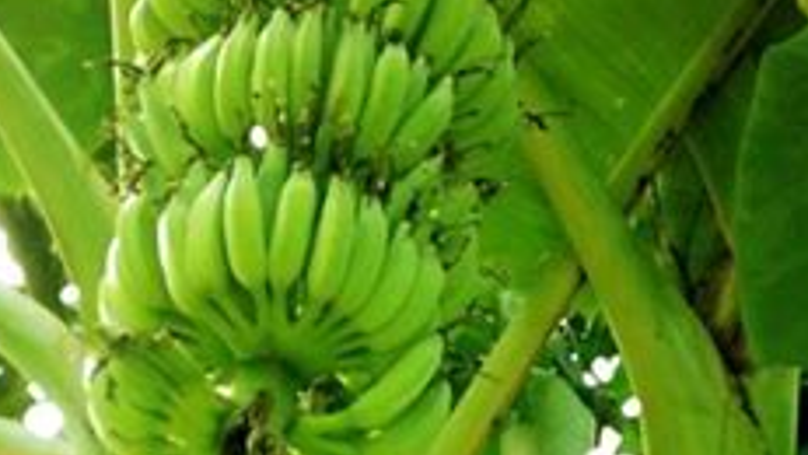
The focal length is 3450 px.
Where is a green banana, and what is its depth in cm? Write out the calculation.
Location: (376, 397)
Endpoints: (302, 449), (442, 351)
Size in pixels = √((442 − 302)² + (449 − 351)²) = 171 px
True size ≈ 12.9 cm
Distance = focal length × true size ÷ size in pixels = 3450 × 12.9 ÷ 171 = 260.3 cm
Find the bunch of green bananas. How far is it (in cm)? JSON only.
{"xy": [299, 187], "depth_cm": 249.7}
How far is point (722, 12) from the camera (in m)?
3.113
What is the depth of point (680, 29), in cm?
312.0
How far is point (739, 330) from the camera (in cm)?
313.8
